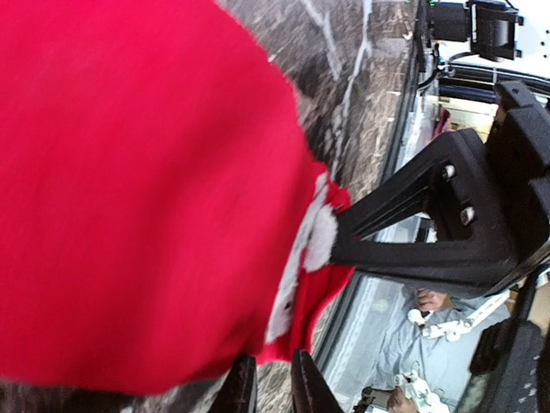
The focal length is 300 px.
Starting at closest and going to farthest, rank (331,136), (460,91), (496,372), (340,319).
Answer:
(496,372)
(331,136)
(340,319)
(460,91)

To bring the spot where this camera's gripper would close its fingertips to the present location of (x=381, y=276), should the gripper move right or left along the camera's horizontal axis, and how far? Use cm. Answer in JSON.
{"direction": "right", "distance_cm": 4.6}

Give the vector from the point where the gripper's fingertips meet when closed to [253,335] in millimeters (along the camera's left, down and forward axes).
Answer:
(7, -8, 4)

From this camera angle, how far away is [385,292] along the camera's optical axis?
36.7cm

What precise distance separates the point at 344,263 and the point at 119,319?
88mm

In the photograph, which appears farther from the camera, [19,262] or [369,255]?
[369,255]

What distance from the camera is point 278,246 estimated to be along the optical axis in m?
0.094

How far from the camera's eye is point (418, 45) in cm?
30.2

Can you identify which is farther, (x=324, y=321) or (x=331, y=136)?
(x=324, y=321)

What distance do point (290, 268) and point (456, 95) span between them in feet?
2.566

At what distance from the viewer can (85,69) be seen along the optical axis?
3.6cm

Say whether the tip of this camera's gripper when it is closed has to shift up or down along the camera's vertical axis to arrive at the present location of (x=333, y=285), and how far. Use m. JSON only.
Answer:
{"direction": "up", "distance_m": 0.020}

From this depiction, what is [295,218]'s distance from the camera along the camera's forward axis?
10.0 centimetres

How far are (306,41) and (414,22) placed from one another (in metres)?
0.301

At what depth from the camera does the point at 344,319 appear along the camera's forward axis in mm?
222

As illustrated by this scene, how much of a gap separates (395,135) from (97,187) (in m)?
0.256

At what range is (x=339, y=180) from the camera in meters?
0.146

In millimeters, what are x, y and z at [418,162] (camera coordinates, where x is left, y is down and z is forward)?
(-64, -20, 114)

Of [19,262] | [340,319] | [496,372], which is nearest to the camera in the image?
[19,262]

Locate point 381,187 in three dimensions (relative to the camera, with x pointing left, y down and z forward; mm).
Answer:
(-48, -9, 120)

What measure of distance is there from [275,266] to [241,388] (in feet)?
0.136

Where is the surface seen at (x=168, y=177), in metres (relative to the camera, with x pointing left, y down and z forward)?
(0.019, -0.006, 0.054)

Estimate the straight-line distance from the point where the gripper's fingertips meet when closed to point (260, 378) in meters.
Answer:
0.039

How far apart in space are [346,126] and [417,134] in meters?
0.245

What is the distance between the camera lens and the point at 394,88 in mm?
223

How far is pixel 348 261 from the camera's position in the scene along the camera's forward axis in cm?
11.3

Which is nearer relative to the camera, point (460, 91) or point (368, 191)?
point (368, 191)
